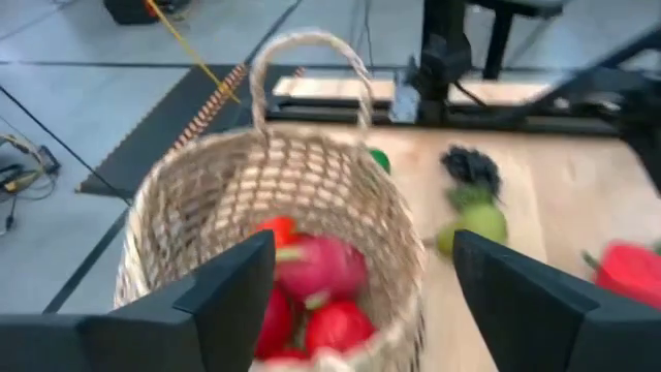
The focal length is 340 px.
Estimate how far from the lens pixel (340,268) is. Somewhere near 38.9 cm.
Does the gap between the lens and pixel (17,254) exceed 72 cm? Yes.
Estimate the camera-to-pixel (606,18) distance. Estimated at 266.3 cm.
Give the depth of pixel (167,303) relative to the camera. I'd estimate 6.1 cm.
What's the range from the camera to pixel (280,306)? About 37.1 cm.
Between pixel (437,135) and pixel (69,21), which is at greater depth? Farther: pixel (69,21)
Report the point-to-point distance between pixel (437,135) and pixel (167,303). Somewhere around 65.0 cm.
